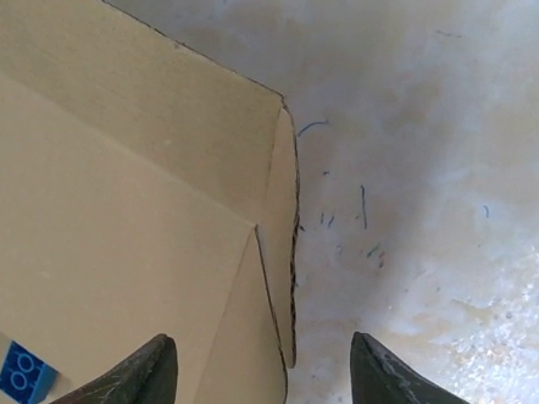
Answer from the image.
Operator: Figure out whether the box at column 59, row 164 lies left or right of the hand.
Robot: With respect to the fingers, the box at column 59, row 164 is located on the left.
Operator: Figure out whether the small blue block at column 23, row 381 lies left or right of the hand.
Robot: With respect to the fingers, the small blue block at column 23, row 381 is located on the left.
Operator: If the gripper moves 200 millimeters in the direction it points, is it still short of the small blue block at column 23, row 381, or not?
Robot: No.
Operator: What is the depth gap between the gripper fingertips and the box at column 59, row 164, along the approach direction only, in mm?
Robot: The forward offset of the box at column 59, row 164 from the gripper's fingertips along the tool axis is 85 millimeters.
